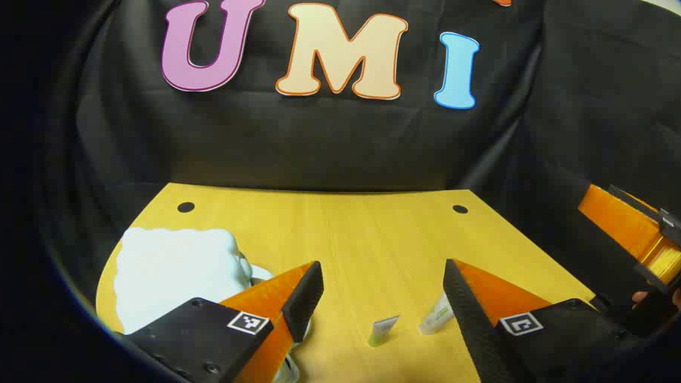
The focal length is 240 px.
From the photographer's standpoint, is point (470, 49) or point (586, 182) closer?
point (586, 182)

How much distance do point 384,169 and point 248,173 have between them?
1.579 ft

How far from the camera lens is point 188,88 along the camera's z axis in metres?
0.585

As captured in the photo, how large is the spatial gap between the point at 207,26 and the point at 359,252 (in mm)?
900

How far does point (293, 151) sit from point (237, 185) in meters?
0.268

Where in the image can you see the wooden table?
(371, 228)

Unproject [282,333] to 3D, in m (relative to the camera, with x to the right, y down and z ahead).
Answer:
(-0.028, 0.068, 0.084)

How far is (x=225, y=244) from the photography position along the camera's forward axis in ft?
1.036

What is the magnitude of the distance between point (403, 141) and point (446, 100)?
0.218 meters

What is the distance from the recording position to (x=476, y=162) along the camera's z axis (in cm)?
87.4

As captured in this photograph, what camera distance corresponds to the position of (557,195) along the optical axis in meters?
0.592

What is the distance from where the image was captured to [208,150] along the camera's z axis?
28.36 inches

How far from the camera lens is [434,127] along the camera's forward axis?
74.3 cm

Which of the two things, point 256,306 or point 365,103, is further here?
point 365,103

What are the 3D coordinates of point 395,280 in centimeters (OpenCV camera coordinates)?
(12.8, 25.8, 55.4)

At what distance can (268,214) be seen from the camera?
30.33 inches

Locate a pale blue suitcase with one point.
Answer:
(173, 277)

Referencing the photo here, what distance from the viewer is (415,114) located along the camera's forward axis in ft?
2.340

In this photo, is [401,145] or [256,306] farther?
[401,145]
